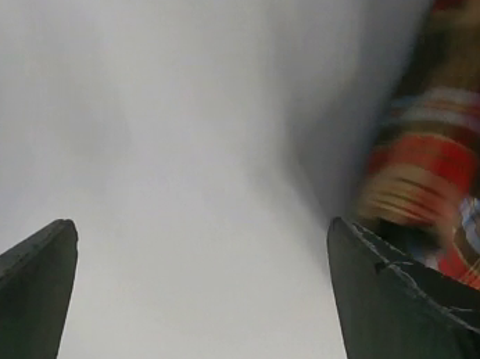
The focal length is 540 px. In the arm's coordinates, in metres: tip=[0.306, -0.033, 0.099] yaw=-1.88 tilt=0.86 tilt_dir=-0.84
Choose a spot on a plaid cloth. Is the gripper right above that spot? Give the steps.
Plaid cloth: pixel (450, 168)
Going straight down, the gripper lands at: (98, 183)
Gap right in the image ≈ 0.156 m
Gap up in the image ≈ -0.001 m
Image right, in the arm's axes = (cos(yaw), sin(yaw)) = (cos(-1.88), sin(-1.88)) = (-0.304, -0.953)
Image up, in the arm's axes = (-sin(yaw), cos(yaw)) = (0.953, -0.304)
Move = gap right · image right + gap up · image up = 0.156 · (-0.304, -0.953) + (-0.001) · (0.953, -0.304) = (-0.048, -0.148) m
New position = tip + move = (0.306, -0.033) + (-0.048, -0.148) = (0.258, -0.181) m
Length of the move = √((-0.048)² + (-0.148)²) = 0.156 m
Lined up (within 0.02 m)? 0.156 ≥ 0.02, so no
